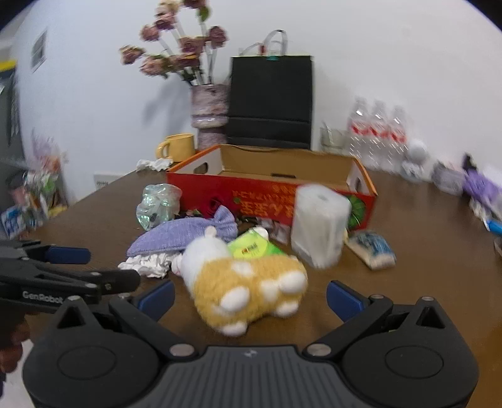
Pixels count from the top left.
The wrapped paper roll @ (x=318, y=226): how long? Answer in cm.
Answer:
Approximately 9.9 centimeters.
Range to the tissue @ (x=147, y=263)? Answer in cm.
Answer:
Around 24.1 centimeters.
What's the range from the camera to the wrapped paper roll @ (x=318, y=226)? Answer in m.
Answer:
It's roughly 0.254 meters from the lens.
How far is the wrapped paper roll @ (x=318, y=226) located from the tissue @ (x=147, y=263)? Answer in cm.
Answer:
Approximately 19.7 centimeters.
